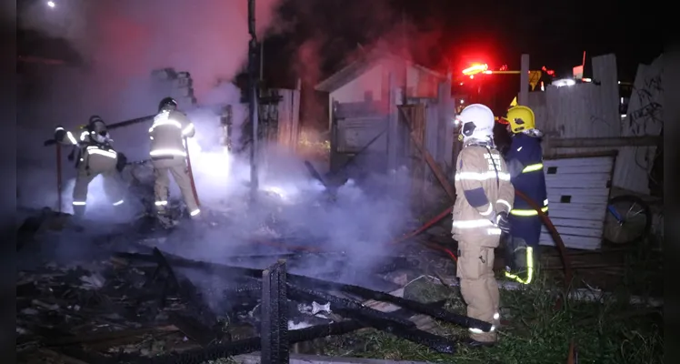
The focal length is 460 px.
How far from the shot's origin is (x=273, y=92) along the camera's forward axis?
41.9ft

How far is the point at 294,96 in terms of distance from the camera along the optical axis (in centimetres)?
1298

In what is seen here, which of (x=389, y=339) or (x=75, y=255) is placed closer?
(x=389, y=339)

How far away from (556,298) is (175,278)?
4.10m

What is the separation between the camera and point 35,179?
1095cm

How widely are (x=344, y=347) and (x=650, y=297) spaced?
3233 millimetres

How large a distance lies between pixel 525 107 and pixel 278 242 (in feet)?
13.4

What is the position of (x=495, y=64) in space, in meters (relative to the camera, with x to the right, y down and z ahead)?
(6.70, -5.06, 19.73)

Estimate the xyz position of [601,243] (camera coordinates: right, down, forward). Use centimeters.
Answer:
(395, 93, 694)

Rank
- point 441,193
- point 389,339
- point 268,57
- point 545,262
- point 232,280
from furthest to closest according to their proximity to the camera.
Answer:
point 268,57 → point 441,193 → point 545,262 → point 232,280 → point 389,339

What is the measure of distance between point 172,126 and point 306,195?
12.2 feet

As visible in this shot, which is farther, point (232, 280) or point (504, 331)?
point (232, 280)

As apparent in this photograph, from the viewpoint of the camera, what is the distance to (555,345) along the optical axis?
383cm

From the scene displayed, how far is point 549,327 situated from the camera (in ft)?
13.2

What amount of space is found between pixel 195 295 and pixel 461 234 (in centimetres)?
289

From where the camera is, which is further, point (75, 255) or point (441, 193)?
point (441, 193)

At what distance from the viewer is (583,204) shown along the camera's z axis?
703 cm

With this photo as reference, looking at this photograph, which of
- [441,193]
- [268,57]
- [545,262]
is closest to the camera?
[545,262]

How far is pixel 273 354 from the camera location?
9.14 feet

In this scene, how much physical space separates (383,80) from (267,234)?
11555mm

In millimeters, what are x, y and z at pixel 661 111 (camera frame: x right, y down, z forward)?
(4931, -1081, 7051)

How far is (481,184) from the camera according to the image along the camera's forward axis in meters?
4.02

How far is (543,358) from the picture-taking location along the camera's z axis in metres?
3.66
